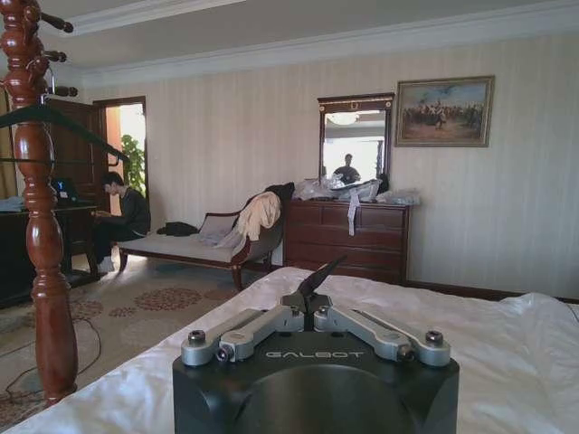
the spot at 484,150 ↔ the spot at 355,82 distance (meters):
1.38
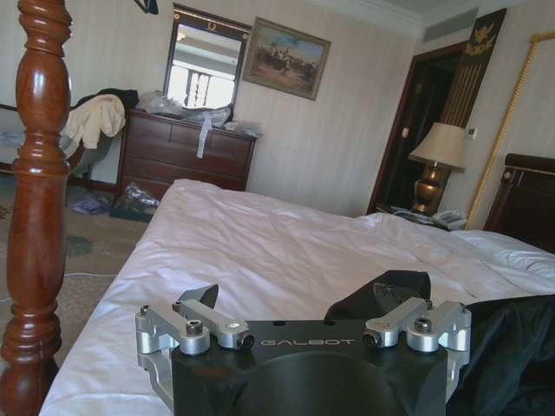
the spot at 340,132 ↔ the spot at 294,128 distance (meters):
0.54
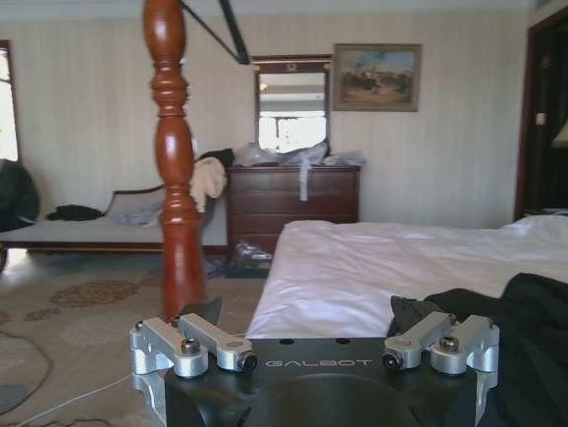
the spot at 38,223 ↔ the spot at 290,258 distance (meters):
3.13
